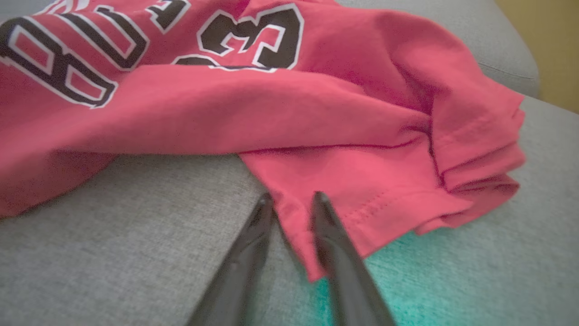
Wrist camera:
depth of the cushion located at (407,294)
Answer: 8.7 cm
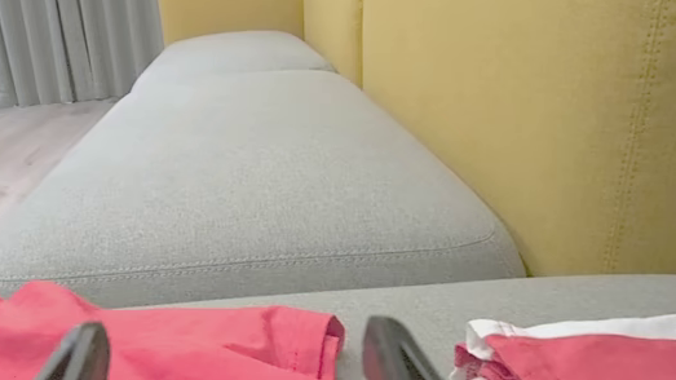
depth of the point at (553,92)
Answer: 64.1 cm
